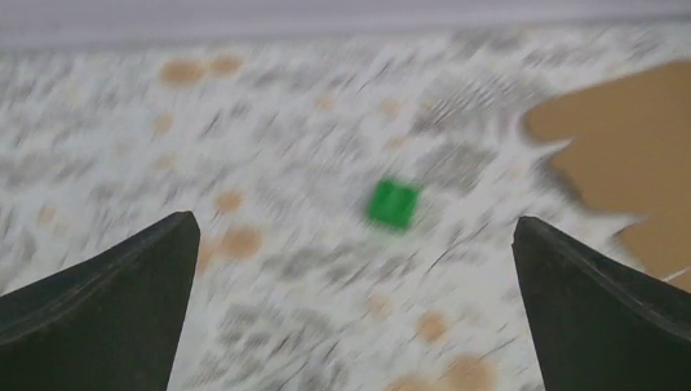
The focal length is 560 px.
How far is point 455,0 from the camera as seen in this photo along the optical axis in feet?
1.903

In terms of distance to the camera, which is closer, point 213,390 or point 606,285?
point 606,285

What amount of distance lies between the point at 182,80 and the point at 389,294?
0.277 metres

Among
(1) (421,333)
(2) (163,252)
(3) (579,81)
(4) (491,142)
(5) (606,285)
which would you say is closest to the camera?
(5) (606,285)

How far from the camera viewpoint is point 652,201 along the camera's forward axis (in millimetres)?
434

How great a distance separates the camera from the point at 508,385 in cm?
33.8

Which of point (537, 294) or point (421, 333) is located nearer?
point (537, 294)

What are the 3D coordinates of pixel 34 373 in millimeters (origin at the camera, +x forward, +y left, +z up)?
(79, 42, -24)

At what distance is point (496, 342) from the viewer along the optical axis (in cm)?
35.4

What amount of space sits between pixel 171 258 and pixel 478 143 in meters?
0.375

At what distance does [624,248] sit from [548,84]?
189 millimetres

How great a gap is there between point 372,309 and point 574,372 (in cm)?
26.2

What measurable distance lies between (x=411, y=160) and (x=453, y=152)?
0.038 meters

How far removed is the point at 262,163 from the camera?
1.453 ft

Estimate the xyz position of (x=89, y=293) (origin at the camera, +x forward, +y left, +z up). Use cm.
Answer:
(9.4, 4.2, -1.6)

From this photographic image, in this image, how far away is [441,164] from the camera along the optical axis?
0.451 metres

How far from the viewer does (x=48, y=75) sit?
499 mm

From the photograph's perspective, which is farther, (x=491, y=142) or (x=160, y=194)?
(x=491, y=142)

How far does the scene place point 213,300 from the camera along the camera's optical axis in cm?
36.6

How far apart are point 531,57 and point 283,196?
0.304 meters

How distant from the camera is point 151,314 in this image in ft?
0.391

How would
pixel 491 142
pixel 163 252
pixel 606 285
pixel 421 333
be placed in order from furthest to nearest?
pixel 491 142 → pixel 421 333 → pixel 163 252 → pixel 606 285

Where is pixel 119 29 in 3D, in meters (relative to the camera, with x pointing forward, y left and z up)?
(0.547, 0.224, 0.165)
